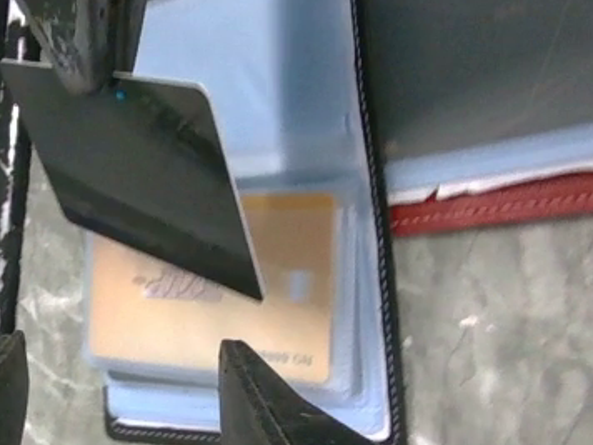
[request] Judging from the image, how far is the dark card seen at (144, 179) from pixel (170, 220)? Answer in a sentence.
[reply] Measured in 3D, the distance from the dark card seen at (144, 179) to pixel (170, 220) is 1.1 centimeters.
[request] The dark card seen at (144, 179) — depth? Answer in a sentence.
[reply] Seen from the camera, the dark card seen at (144, 179) lies at a depth of 15.7 centimeters.
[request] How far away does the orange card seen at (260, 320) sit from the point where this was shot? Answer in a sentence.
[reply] In this image, the depth of the orange card seen at (260, 320) is roughly 21.5 centimeters.
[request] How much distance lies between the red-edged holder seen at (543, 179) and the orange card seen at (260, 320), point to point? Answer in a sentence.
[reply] The segment joining the red-edged holder seen at (543, 179) and the orange card seen at (260, 320) has a length of 8.4 centimeters.
